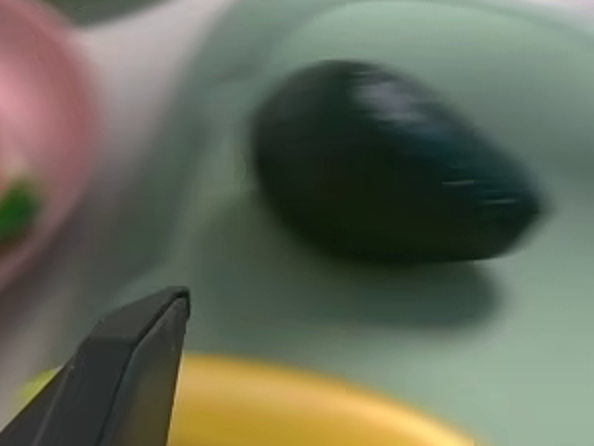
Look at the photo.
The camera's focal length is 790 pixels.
How far away does pixel x=125, y=395 sit from the point where this was shot, in inches? Roughly is fine. -> Approximately 4 inches.
the depth at pixel x=123, y=141, in inches? Roughly is fine. -> Approximately 12 inches.
Tell which is farther away: pixel x=347, y=297 or pixel x=435, y=25. -> Pixel x=435, y=25.
